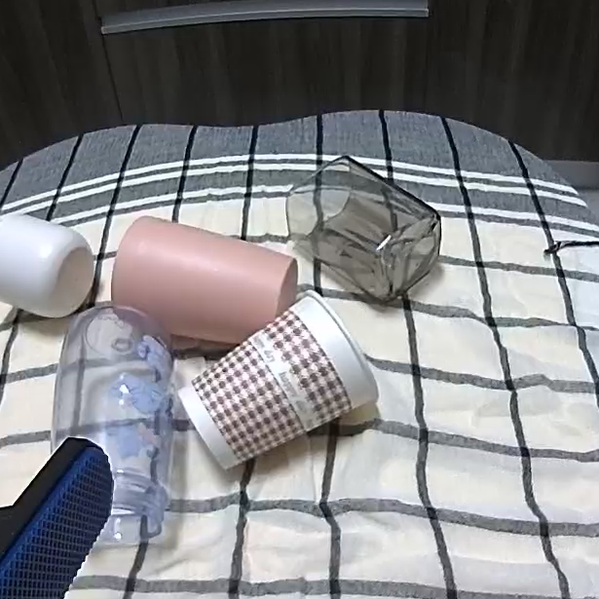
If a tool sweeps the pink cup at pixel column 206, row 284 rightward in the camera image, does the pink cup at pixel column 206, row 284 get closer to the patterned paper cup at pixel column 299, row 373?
Yes.
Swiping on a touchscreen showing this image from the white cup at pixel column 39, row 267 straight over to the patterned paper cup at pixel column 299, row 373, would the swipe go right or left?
Right.
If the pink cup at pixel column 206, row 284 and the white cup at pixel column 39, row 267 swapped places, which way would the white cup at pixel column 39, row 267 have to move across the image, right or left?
Right.
